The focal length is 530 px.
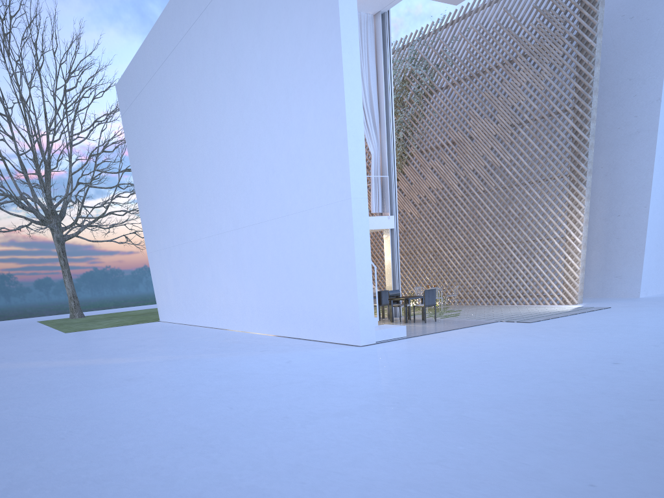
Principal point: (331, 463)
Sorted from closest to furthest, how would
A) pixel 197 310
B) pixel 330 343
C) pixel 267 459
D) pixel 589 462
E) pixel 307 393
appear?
pixel 589 462, pixel 267 459, pixel 307 393, pixel 330 343, pixel 197 310

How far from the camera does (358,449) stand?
246 cm

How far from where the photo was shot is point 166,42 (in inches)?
301

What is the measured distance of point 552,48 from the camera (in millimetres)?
6898

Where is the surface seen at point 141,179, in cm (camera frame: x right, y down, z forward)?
(-368, -546, 1027)

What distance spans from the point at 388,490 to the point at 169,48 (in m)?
8.65

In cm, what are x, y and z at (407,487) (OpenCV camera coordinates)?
(28, 9, 200)

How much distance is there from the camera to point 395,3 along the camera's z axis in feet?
21.4

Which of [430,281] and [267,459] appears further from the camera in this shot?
[430,281]

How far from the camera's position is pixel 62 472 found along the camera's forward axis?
2510 millimetres

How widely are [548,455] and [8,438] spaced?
3006 millimetres

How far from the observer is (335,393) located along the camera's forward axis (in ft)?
11.8

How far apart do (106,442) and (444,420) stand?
6.01 feet

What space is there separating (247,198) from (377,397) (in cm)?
470

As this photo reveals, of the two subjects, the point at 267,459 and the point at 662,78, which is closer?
the point at 267,459

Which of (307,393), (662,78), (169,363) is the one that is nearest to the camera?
(307,393)

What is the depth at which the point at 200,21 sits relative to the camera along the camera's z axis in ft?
21.9

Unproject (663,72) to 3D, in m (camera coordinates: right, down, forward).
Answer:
(4.25, -5.02, 6.85)

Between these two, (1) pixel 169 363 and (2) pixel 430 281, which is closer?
(1) pixel 169 363

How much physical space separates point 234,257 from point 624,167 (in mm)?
5645

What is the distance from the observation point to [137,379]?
15.7 feet

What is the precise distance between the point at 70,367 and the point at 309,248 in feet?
9.65

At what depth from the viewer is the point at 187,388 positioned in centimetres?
418
